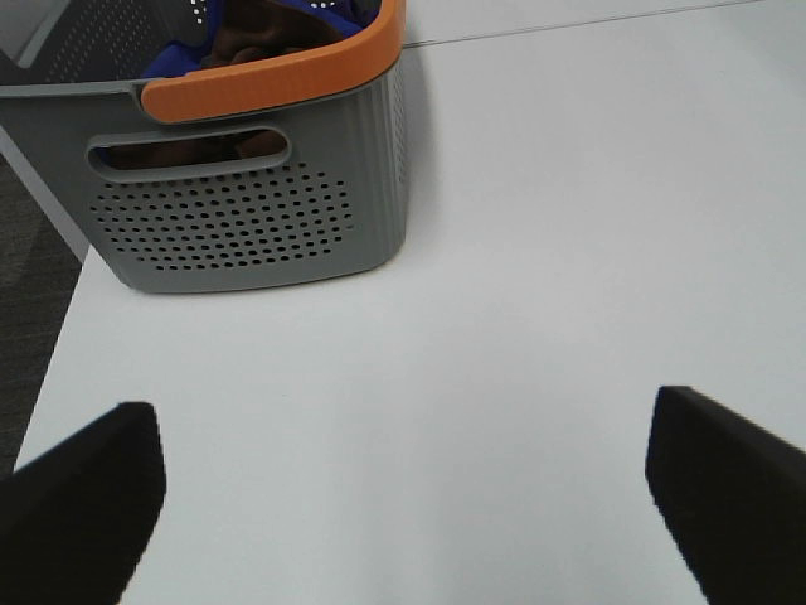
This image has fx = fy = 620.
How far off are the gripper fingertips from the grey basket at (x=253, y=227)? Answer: Right now, the grey basket at (x=253, y=227) is 32.5 cm from the gripper tips.
